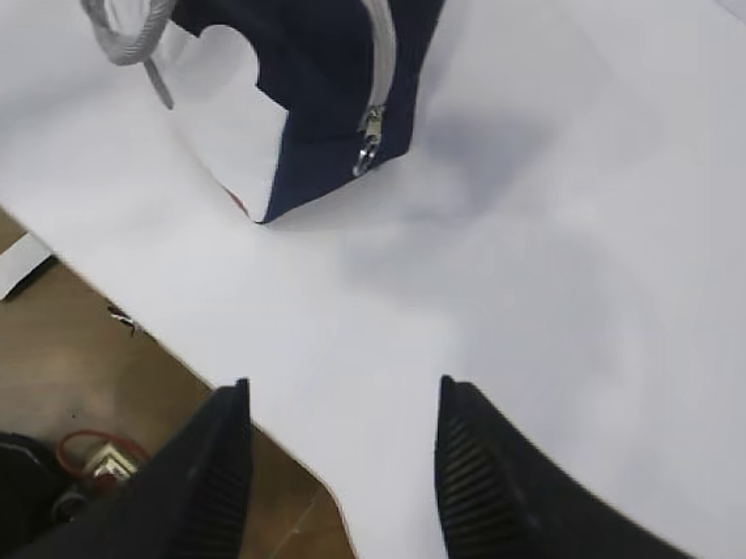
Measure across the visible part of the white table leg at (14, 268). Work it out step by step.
True size ≈ 6.0 cm
Endpoints: (2, 254), (24, 278)
Size in pixels = √((24 − 2)² + (278 − 254)²) = 33 px
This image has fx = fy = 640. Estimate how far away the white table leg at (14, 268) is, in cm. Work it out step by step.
Depth = focal length × true size ÷ size in pixels = 640 × 6.0 ÷ 33 = 116.4 cm
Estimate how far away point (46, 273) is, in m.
1.160
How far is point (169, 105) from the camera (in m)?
0.454
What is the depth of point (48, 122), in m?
0.462
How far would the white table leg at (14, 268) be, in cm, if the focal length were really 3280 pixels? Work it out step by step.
Depth = focal length × true size ÷ size in pixels = 3280 × 6.0 ÷ 33 = 596.4 cm
